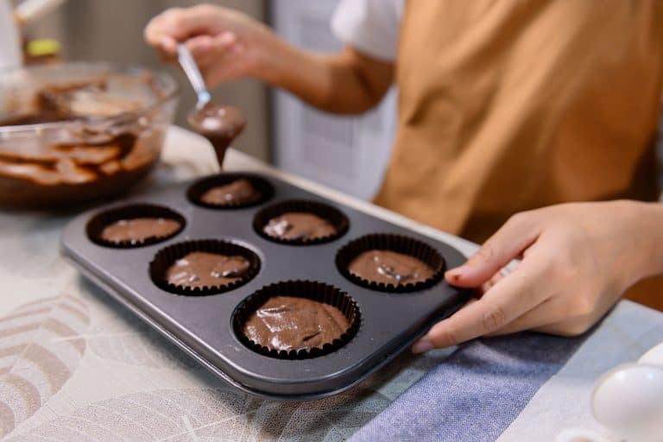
[request] Along the viewing direction, how far away is the muffin tin in cm? Format: JSON
[reply] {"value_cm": 57}
[request] Report the depth value at the spoon. (in cm) Format: JSON
[reply] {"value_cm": 68}
[request] So how far away from us is the cupcake liner at <301, 293> in this picture in cm? Format: JSON
[reply] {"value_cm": 56}
[request] At what distance from the camera does pixel <59, 354> appear in cm? Format: JSON
[reply] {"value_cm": 53}
[request] What's the length of the vector from the muffin tin at <274, 269> to the cupcake liner at <301, 293> in cm? Format: JSON
[reply] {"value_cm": 2}
[request] Measure the spoon at <210, 111> to pixel <138, 118>, straight line. (in cm) Format: JSON
[reply] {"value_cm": 5}
[request] Would pixel <138, 118> be farther from the viewpoint than pixel <596, 243>? Format: JSON
[reply] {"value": true}
